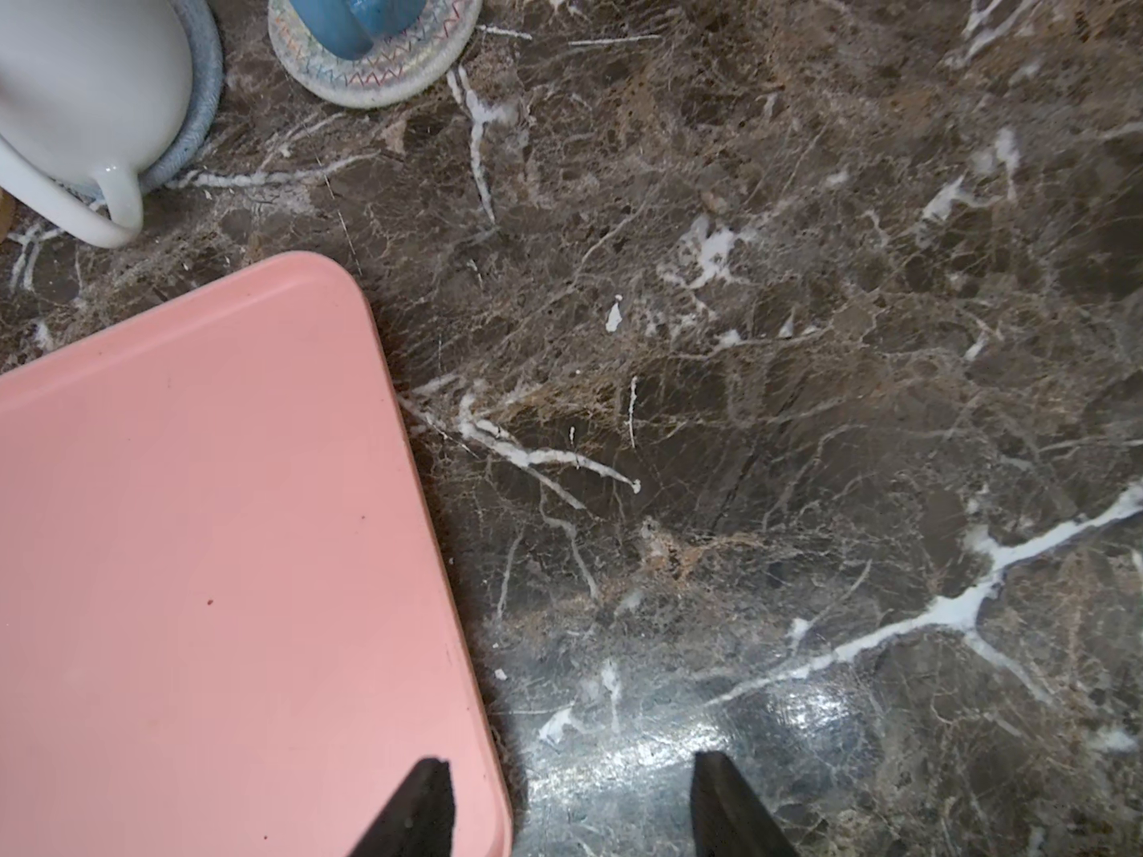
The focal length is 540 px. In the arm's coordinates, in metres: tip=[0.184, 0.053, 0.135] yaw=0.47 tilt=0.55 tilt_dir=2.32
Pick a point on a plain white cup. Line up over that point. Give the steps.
Plain white cup: at (53, 85)
Spot straight below the gripper: (621, 627)
Error right in the image ~ -0.208 m
Error up in the image ~ 0.196 m
Image right, in the arm's axes = (cos(yaw), sin(yaw)) = (cos(0.47), sin(0.47)) = (0.892, 0.453)
Image up, in the arm's axes = (-sin(yaw), cos(yaw)) = (-0.453, 0.892)
Move = error right * image right + error up * image up = -0.208 * (0.892, 0.453) + 0.196 * (-0.453, 0.892) = (-0.274, 0.081) m
New position = tip + move = (0.184, 0.053) + (-0.274, 0.081) = (-0.090, 0.134) m
Distance to move = sqrt((-0.274)**2 + 0.081**2) = 0.286 m
Lined up before moving (within 0.02 m)? 0.286 >= 0.02, so no
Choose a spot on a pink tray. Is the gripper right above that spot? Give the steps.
Pink tray: at (138, 673)
Spot straight below the gripper: (621, 627)
Error right in the image ~ -0.221 m
Error up in the image ~ -0.024 m
Image right, in the arm's axes = (cos(yaw), sin(yaw)) = (cos(0.47), sin(0.47)) = (0.892, 0.453)
Image up, in the arm's axes = (-sin(yaw), cos(yaw)) = (-0.453, 0.892)
Move = error right * image right + error up * image up = -0.221 * (0.892, 0.453) + (-0.024) * (-0.453, 0.892) = (-0.186, -0.122) m
New position = tip + move = (0.184, 0.053) + (-0.186, -0.122) = (-0.002, -0.069) m
Distance to move = sqrt((-0.186)**2 + (-0.122)**2) = 0.222 m
Lined up (within 0.02 m)? 0.222 >= 0.02, so no
